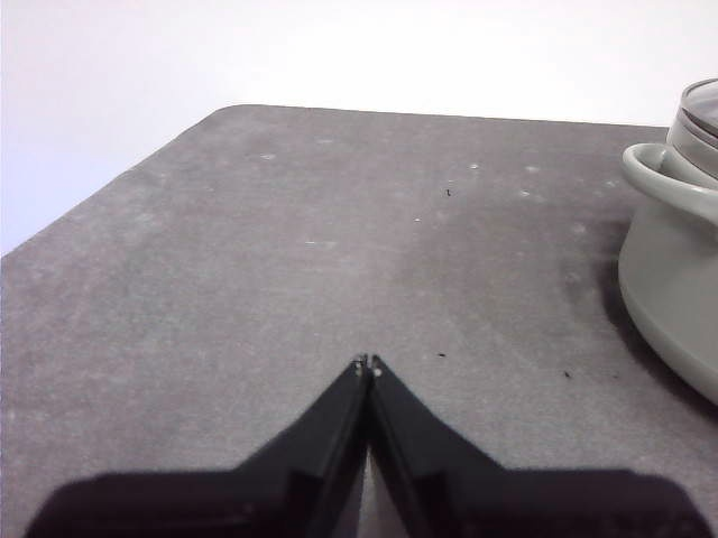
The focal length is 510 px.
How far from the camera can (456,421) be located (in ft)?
0.874

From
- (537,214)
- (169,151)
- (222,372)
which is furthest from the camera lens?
(169,151)

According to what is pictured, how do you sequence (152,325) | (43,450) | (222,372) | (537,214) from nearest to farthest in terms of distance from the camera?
(43,450) → (222,372) → (152,325) → (537,214)

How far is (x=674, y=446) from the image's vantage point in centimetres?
25.5

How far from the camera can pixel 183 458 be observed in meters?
0.245

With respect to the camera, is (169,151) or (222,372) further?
(169,151)

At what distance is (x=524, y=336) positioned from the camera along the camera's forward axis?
32.4cm

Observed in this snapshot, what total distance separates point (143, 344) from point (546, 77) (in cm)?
63.9

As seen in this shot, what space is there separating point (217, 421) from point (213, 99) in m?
0.615

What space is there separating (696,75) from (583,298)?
531 millimetres

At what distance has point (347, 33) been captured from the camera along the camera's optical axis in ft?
2.301

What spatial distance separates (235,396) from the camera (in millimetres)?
277

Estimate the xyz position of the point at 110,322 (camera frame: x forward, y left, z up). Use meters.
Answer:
(0.329, 0.165, -0.034)

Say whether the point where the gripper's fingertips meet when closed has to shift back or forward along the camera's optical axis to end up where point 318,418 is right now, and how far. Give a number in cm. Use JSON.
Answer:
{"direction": "back", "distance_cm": 3.7}

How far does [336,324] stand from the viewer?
1.085ft

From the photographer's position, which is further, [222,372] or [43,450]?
[222,372]

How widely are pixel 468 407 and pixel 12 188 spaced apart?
2.813 ft

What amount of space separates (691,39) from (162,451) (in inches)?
30.74

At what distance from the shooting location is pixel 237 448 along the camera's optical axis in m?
0.249

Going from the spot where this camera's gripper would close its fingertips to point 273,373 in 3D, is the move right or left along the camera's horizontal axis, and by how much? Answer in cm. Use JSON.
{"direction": "left", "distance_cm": 5.4}

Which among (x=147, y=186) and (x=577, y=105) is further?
(x=577, y=105)

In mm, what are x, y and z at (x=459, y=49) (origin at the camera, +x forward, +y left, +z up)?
(702, -126, 302)

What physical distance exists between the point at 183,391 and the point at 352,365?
19.2 centimetres

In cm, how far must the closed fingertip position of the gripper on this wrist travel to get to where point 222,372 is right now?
18.2

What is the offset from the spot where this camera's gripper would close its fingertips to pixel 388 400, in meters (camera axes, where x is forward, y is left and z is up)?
(-0.030, -0.004, 0.000)

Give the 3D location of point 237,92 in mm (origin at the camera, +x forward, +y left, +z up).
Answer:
(753, 192, 261)

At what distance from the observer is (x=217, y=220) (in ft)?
1.476
